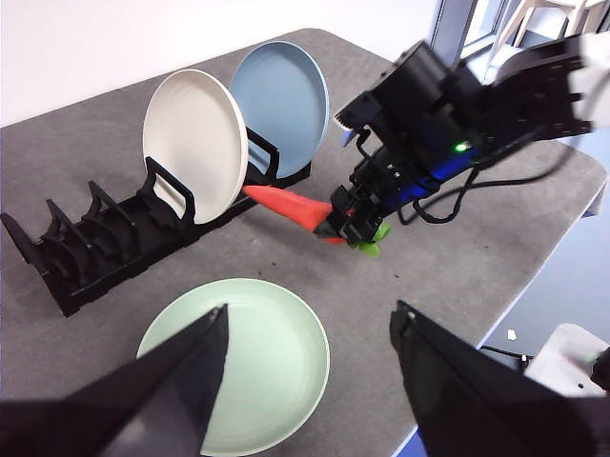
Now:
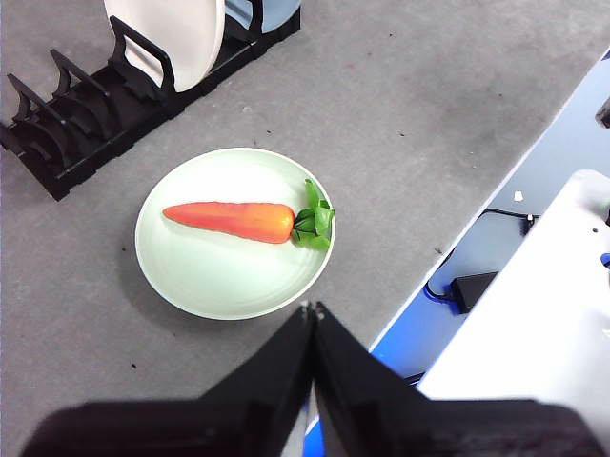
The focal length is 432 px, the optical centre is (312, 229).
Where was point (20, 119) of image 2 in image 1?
[48, 237]
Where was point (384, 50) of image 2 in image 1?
hidden
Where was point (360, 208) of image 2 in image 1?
[355, 345]
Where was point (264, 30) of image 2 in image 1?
[278, 176]
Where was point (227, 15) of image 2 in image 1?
[249, 162]
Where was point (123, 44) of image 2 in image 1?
[153, 179]
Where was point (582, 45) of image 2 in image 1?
[559, 207]
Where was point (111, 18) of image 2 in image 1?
[147, 158]
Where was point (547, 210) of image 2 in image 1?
[534, 362]
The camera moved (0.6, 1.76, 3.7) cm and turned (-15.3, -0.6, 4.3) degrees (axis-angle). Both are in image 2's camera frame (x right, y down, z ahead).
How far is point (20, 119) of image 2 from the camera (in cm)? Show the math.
Match in image 1: (48, 237)
Lens distortion: small
Corrected for the turn = (48, 237) rotated by (15.3, 0.6, -4.3) degrees = (45, 140)
Parallax in x = 45 - 20 = 25 px
Pixels from centre = 45 - 312 = -267 px
Depth = (focal length * move right - pixels from centre * move ahead) / parallax = (432 * 0.6 - (-267) * 3.7) / 25 = (259.2 - (-987.9)) / 25 = 1247.1 / 25 = 49.9 cm
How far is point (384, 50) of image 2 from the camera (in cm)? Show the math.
Match in image 1: hidden, so can't triangulate
Depth by eye ≈ 61.6 cm
